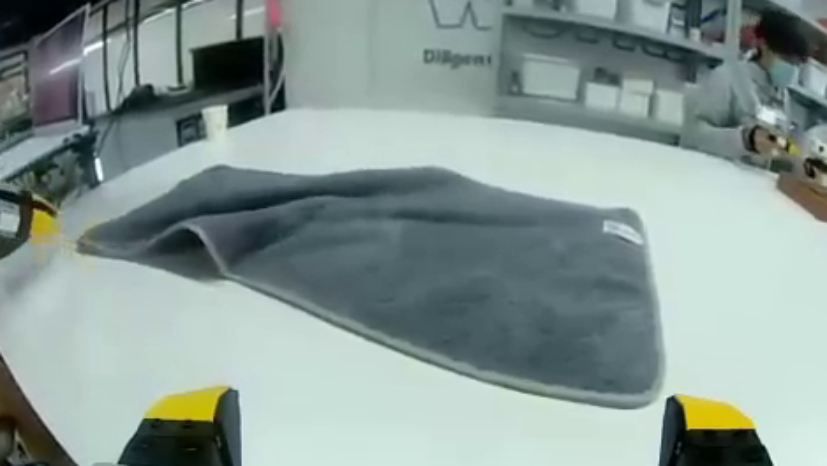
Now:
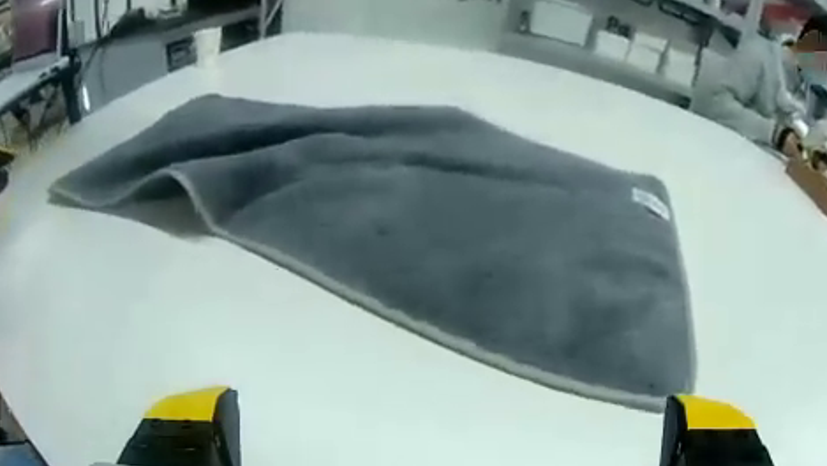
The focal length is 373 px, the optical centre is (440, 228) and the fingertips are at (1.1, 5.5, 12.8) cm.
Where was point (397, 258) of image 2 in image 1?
[387, 292]
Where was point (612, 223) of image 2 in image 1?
[583, 252]
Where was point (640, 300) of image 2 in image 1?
[609, 315]
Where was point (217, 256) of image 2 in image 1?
[229, 297]
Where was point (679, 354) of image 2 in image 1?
[646, 358]
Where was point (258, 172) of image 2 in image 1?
[265, 226]
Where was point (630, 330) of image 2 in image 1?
[596, 340]
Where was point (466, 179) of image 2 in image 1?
[450, 227]
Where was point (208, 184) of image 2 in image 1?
[221, 235]
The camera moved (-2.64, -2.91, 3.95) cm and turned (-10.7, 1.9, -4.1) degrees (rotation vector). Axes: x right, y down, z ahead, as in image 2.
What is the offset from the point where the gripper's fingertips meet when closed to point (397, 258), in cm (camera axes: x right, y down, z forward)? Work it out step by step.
In image 1: (387, 292)
Lens distortion: small
Without the rotation = (387, 292) rotated by (10.7, -1.9, 4.1) degrees = (373, 218)
Shift in y = 218 - 258 = -40 px
Pixels from centre = 218 - 228 = -10 px
Depth = (focal length × move down - pixels from centre × move ahead) / shift = (373 × (-2.91) - (-10) × 3.95) / (-40) = (-1085.43 - (-39.5)) / (-40) = -1045.93 / (-40) = 26.1 cm
Right of the camera = (x - centre x) × depth / focal length = (397 - 440) × 26.1 / 373 = -3.0 cm
Down from the camera = (y - centre y) × depth / focal length = (258 - 228) × 26.1 / 373 = 2.1 cm
Offset = (right, down, depth) - fingertips = (-3.0, 2.1, 26.1) - (1.1, 5.5, 12.8) = (-4.1, -3.4, 13.3) cm
Would the fingertips close on that exact spot? no
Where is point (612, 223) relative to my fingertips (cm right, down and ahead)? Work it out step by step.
In image 1: (583, 252)
Lens distortion: too large to triangulate
Depth ≈ 33.2 cm
Right of the camera ≈ 16.5 cm
Down from the camera ≈ -0.5 cm
Offset = (right, down, depth) - fingertips = (16.5, -0.5, 33.2) - (1.1, 5.5, 12.8) = (15.4, -6.0, 20.4) cm
Would the fingertips close on that exact spot? no
